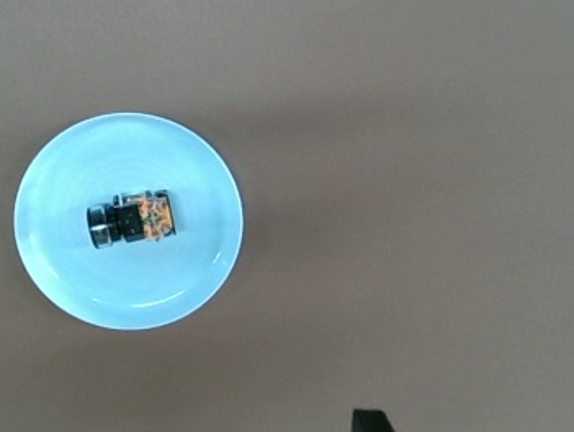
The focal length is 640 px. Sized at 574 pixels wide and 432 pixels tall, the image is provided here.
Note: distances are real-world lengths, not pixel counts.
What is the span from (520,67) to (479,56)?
38mm

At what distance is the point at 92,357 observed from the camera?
549mm

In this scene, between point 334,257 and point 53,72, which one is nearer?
point 53,72

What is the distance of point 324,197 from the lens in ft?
1.794

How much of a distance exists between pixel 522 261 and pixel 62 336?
0.417 meters

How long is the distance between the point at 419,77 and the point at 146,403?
37.2cm

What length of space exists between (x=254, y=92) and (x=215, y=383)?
0.264 meters

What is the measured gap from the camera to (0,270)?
20.12 inches

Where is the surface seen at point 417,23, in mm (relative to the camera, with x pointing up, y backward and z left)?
(155, -520, -104)

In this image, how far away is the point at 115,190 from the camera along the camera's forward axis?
0.506 meters

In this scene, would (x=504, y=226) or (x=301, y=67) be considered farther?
(x=504, y=226)

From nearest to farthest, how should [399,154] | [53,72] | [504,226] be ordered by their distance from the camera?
[53,72]
[399,154]
[504,226]

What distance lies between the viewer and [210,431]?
1.942ft

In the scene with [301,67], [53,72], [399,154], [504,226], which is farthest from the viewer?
[504,226]

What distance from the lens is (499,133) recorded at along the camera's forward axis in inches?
22.07

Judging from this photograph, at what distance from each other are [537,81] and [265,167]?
9.45 inches

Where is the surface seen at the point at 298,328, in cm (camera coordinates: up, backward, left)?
(-10.0, -57.8, -0.9)

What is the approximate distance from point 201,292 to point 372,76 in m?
0.228

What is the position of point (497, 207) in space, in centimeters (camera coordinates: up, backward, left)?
(0.8, -58.0, -18.4)

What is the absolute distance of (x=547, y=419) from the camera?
0.658 metres

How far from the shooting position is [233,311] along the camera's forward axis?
56.1 centimetres

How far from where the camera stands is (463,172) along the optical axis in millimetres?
565

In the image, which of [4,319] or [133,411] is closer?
[4,319]
